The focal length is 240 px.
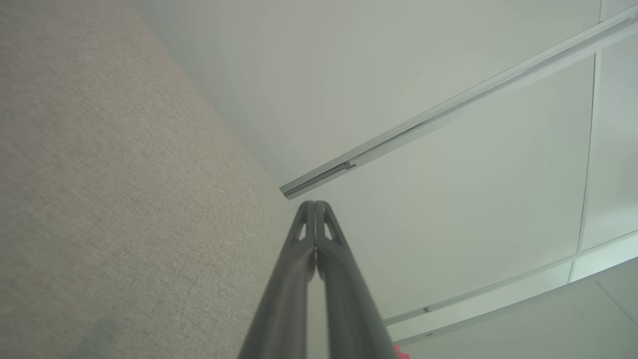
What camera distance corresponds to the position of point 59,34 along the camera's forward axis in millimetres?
180

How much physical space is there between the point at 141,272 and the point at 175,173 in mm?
102

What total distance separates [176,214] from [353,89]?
1.830 feet

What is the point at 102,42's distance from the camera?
0.726ft

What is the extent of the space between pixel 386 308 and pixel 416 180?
28.70 inches

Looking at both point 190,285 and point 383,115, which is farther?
point 383,115

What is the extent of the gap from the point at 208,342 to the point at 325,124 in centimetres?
59.4

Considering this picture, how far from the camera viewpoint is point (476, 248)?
3.341 feet

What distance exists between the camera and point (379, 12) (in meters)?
0.545

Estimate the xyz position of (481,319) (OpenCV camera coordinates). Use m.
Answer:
(0.742, 0.579, 1.085)

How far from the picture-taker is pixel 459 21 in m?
0.566

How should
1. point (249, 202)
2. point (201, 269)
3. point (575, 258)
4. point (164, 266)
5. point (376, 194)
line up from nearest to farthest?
point (164, 266)
point (201, 269)
point (249, 202)
point (376, 194)
point (575, 258)

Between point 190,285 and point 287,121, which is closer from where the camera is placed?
point 190,285

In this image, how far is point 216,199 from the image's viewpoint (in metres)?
0.268

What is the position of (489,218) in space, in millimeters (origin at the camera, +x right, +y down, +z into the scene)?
(664, 101, 931)

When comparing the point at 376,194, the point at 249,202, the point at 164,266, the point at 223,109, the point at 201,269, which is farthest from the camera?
the point at 376,194

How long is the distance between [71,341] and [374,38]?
27.15 inches

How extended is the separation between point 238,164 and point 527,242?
123.2 cm

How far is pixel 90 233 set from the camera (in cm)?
14.5

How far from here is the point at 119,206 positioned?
0.168 m

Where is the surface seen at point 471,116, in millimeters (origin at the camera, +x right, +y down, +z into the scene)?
(454, -226, 709)

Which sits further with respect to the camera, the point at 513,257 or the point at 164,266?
the point at 513,257

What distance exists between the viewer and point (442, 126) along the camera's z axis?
0.723m
